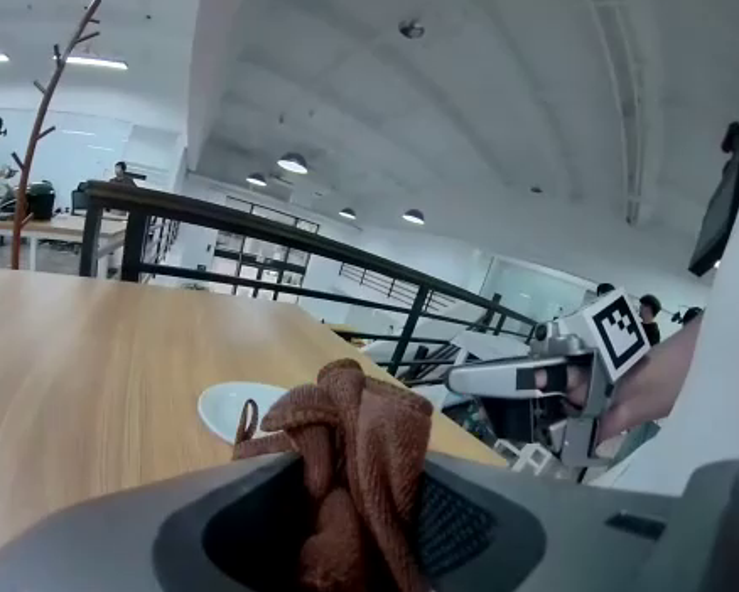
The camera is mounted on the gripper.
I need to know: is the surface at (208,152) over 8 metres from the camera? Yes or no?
no

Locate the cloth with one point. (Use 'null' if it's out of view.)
(353,459)

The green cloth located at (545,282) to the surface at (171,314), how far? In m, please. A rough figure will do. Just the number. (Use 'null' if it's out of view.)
null

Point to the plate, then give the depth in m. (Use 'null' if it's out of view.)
(233,405), 0.3 metres

